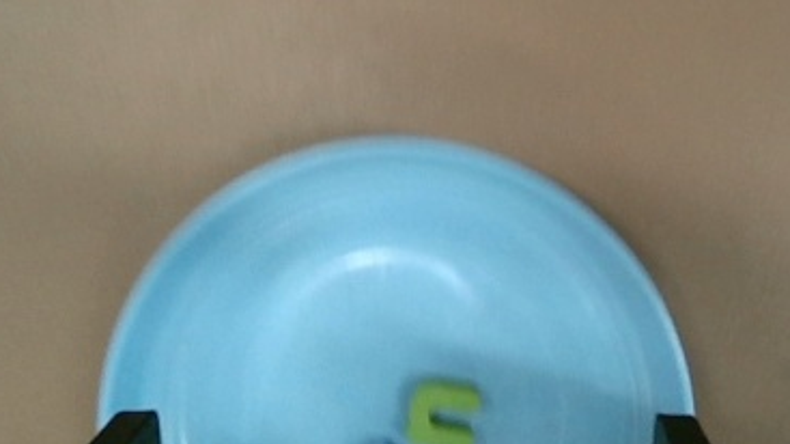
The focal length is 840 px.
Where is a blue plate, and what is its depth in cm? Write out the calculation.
Position in the image: (362, 287)
Edge pixels: (102, 395), (689, 395)
Size in the image = 689 − 102 = 587 px
Real size ≈ 19.6 cm
Depth = focal length × real size ÷ size in the image = 840 × 19.6 ÷ 587 = 28.0 cm
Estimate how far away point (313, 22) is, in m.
0.30
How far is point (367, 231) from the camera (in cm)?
29.6
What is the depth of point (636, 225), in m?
0.30
